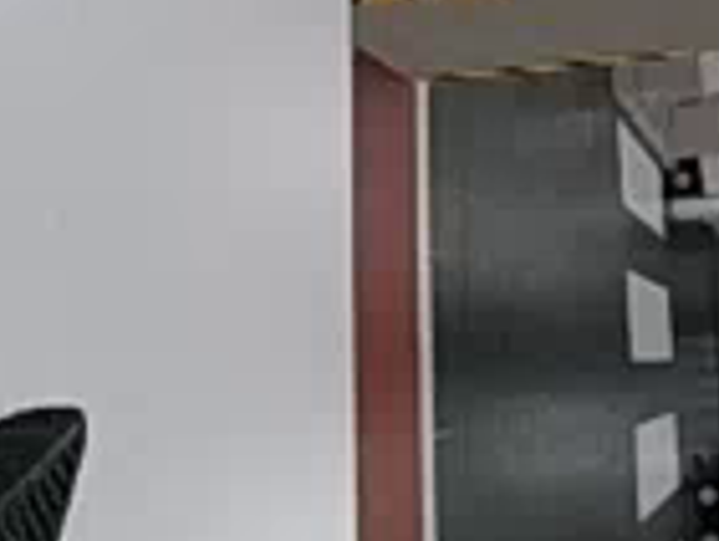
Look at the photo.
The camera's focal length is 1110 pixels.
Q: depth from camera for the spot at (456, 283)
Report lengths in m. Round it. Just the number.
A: 3.6
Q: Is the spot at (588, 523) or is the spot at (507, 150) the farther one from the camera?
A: spot at (588, 523)
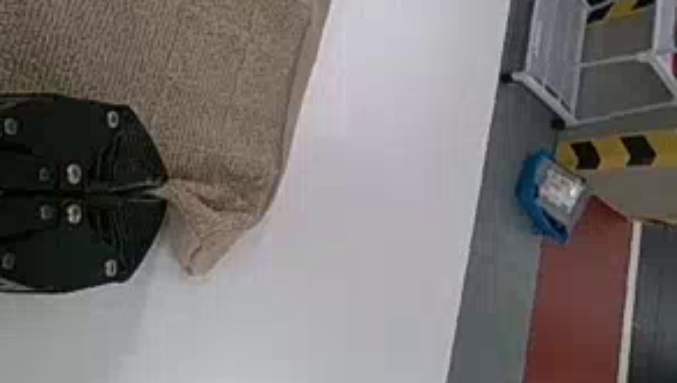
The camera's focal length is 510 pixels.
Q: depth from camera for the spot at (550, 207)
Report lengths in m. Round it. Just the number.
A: 1.8
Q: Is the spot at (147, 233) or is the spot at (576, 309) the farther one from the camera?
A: spot at (576, 309)
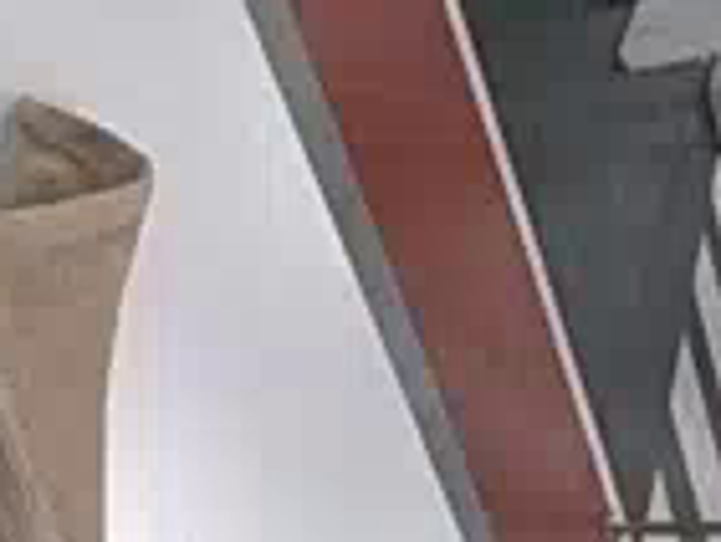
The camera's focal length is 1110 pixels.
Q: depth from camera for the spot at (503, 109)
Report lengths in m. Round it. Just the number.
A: 3.4
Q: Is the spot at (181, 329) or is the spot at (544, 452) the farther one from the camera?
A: spot at (544, 452)
